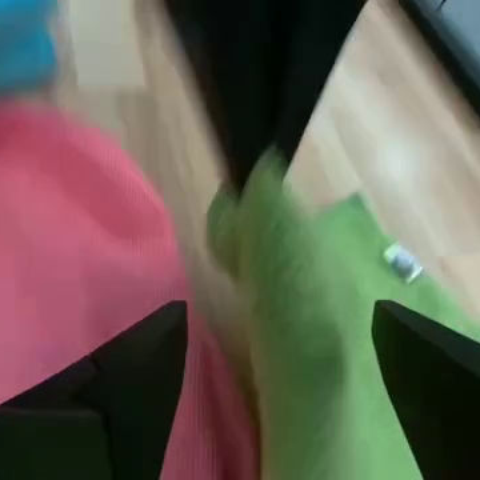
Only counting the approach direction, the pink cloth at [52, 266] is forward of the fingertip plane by 51 millimeters.
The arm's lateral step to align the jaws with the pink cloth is 82 millimeters to the left.
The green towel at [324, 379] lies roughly 23 millimeters from the fingertips.
